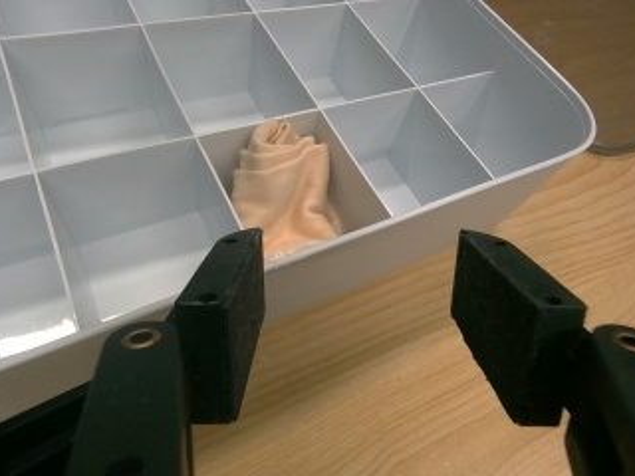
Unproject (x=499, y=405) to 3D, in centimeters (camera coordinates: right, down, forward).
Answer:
(8.8, 8.1, 20.7)

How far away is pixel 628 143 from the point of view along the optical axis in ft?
1.100

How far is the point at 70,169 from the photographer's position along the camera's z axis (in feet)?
0.543

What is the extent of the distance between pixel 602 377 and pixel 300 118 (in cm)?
17.1

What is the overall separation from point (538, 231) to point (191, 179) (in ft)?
0.699

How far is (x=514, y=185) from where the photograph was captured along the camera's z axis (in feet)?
0.617

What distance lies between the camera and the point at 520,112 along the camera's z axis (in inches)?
9.70

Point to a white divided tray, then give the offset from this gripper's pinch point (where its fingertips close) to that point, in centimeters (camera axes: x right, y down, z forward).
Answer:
[512,187], offset (7.6, -3.0, 7.6)

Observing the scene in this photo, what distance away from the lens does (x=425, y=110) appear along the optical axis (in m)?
0.230

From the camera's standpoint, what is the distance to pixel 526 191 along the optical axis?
20.8 cm

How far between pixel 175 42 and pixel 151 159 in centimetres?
8.6

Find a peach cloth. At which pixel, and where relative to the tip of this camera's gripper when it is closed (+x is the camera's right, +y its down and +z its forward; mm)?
(284,187), offset (-25, -30, 79)

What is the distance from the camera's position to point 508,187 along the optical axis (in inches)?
7.30

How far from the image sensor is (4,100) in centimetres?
21.3

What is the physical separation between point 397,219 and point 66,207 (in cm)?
13.7

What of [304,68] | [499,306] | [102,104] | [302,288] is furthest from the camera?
[304,68]

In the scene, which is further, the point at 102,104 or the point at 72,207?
the point at 102,104

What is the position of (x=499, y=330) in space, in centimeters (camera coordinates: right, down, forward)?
(3.4, 1.7, 8.1)

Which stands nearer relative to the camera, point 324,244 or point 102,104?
point 324,244
